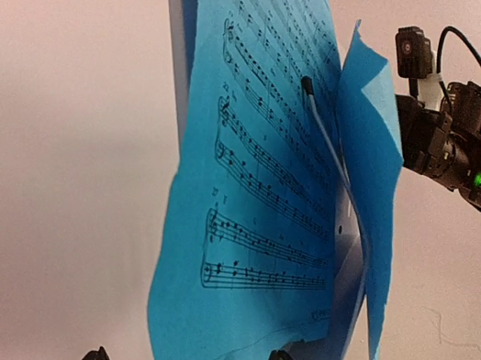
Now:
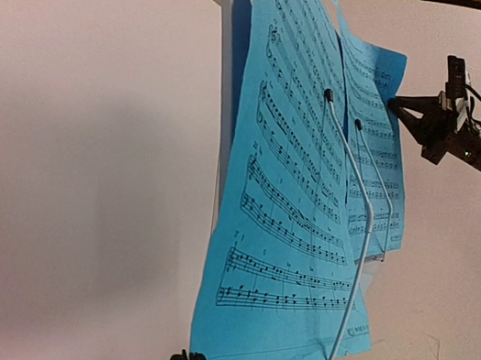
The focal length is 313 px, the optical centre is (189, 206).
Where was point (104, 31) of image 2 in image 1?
[63, 29]
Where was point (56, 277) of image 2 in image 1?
[47, 294]
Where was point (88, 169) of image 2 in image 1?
[65, 179]
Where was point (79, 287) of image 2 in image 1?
[72, 299]
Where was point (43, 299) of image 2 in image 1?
[37, 318]
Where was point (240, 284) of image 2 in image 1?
moved
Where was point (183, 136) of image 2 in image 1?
[162, 126]
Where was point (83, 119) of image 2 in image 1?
[53, 128]
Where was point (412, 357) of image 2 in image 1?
[416, 331]
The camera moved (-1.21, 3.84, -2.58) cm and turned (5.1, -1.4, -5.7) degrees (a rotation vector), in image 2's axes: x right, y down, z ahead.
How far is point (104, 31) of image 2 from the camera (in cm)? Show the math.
Match in image 1: (63, 29)
Lens distortion: too large to triangulate
Estimated depth ~ 41.3 cm
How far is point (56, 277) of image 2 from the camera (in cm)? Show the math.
Match in image 1: (47, 294)
Lens distortion: too large to triangulate
Estimated depth ~ 42.6 cm
